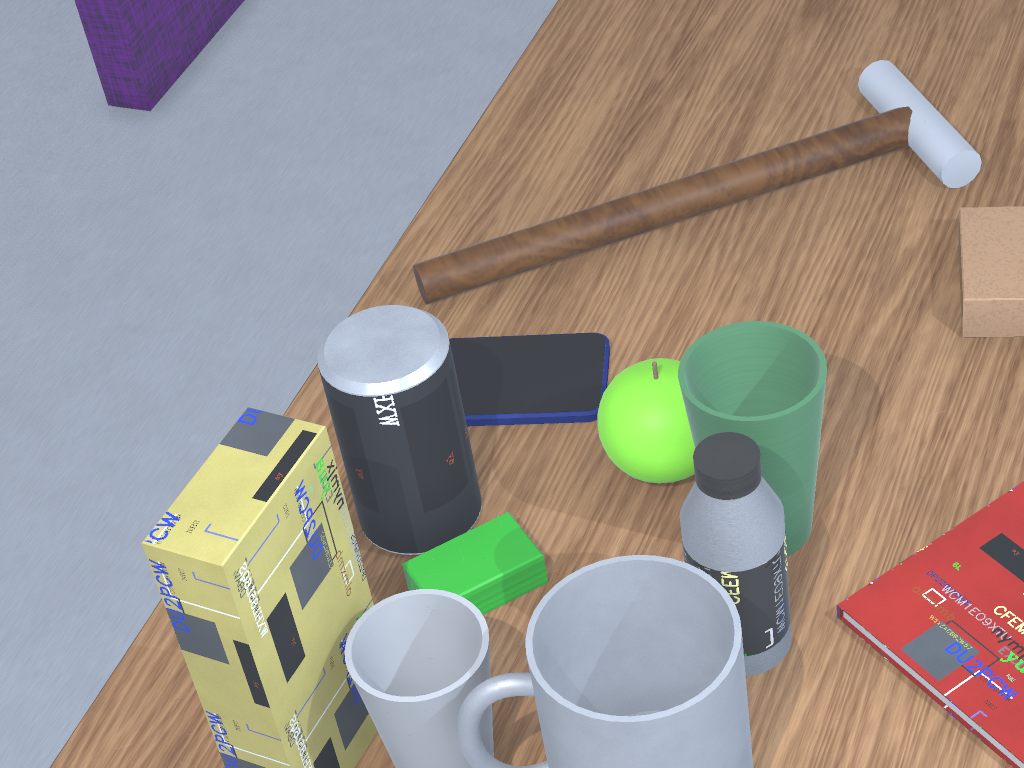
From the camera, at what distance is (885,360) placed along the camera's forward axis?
111.9cm

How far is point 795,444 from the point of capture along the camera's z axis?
96.1 centimetres

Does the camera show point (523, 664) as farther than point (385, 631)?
Yes

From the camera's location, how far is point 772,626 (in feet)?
3.12

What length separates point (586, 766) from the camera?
0.85m

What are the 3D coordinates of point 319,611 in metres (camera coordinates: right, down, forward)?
(-0.085, 0.101, 0.894)

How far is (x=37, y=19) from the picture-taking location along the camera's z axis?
290.8 centimetres

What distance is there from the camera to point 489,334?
1.18m

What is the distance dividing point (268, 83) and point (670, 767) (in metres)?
1.98

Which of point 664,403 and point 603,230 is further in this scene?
point 603,230

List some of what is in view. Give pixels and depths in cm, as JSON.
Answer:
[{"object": "can", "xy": [401, 427], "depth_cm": 99.1}, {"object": "cup", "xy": [762, 386], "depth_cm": 101.3}]

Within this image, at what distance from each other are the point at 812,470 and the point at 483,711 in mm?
222

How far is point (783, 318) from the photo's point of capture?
1156mm

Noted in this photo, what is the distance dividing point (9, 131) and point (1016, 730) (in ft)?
6.76

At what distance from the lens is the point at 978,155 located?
1211 millimetres

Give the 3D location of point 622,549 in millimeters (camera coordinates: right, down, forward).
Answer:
(57, 85, 1041)

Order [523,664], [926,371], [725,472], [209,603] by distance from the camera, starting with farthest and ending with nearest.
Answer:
[926,371], [523,664], [725,472], [209,603]

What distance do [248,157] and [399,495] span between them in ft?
5.32
